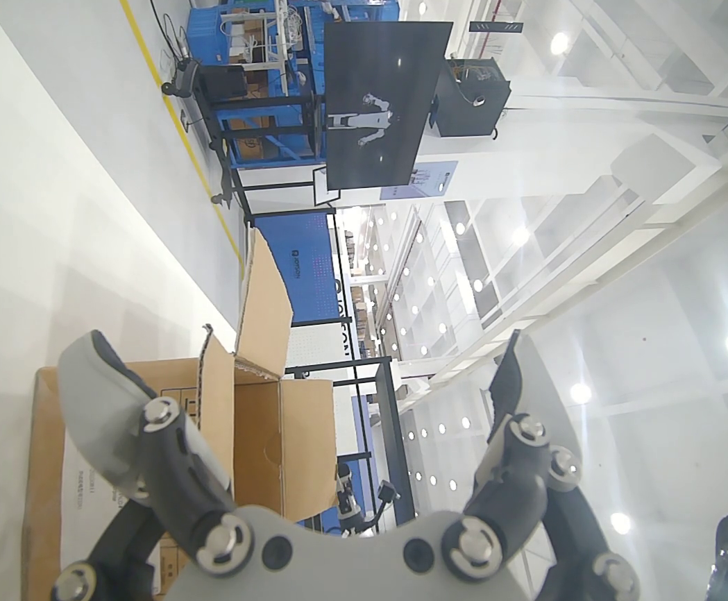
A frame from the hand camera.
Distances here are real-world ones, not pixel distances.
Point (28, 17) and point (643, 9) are 4.84 m apart.
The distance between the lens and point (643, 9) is 3.16 m.
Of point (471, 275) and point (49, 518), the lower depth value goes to point (49, 518).
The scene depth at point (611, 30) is 3.47 m.
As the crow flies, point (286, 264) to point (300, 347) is 0.94 m.
